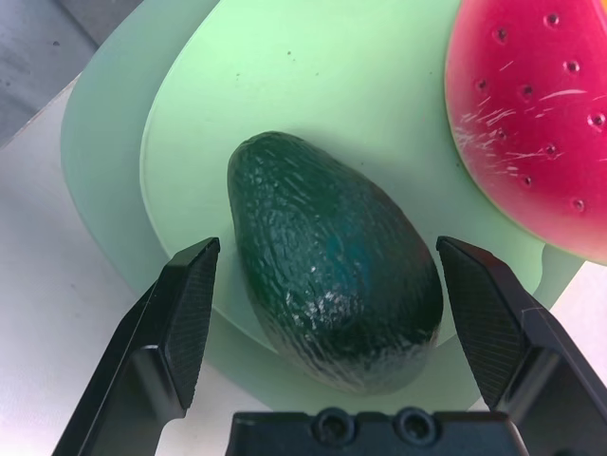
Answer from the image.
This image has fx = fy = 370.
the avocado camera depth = 98 millimeters
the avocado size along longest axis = 91 millimeters
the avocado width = 54 millimeters
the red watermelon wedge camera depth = 125 millimeters
